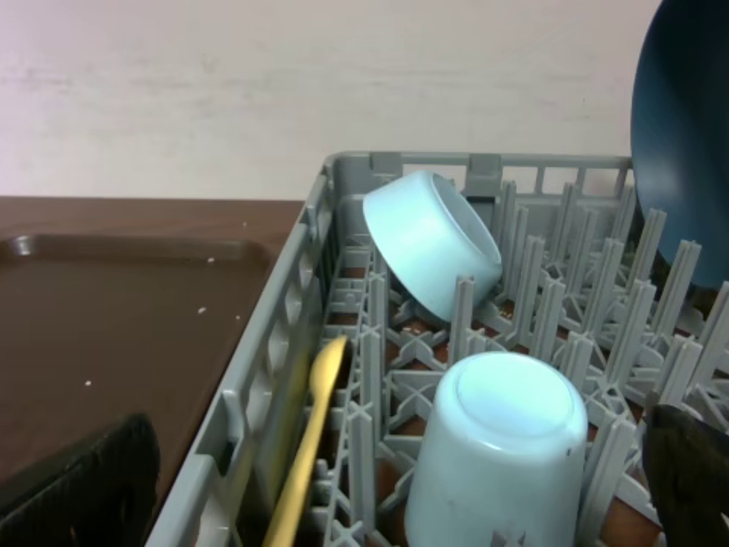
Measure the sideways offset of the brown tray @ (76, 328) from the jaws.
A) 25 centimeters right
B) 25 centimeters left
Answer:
B)
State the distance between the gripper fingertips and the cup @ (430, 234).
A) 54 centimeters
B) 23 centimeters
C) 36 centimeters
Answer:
B)
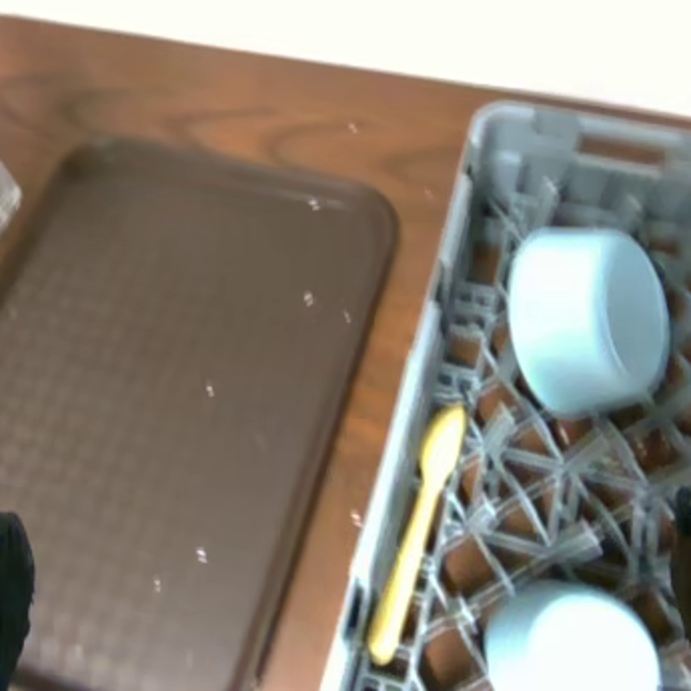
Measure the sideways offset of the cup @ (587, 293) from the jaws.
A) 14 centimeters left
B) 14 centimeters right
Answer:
B)
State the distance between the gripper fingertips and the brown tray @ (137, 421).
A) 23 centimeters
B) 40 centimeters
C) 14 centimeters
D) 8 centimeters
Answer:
B)
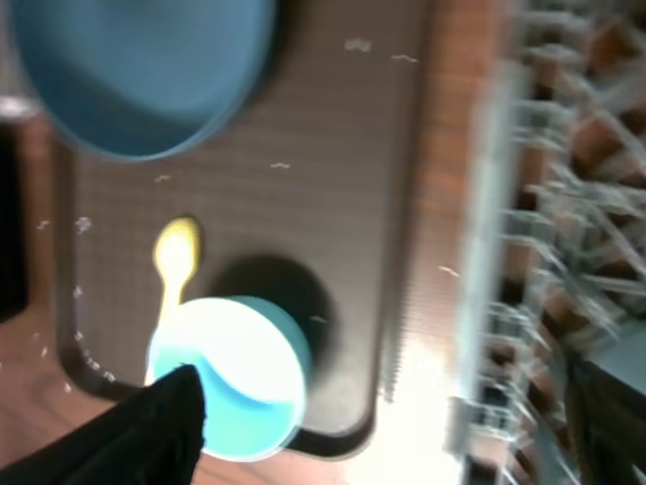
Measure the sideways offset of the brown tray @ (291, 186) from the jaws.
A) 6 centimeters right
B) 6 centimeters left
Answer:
B)
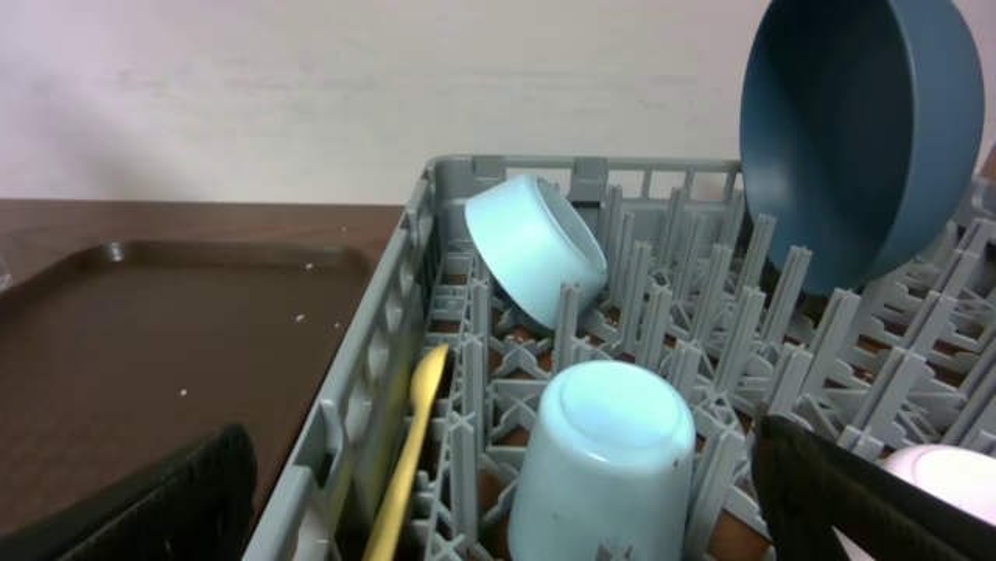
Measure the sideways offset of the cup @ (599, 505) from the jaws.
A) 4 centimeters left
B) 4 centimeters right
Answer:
B)
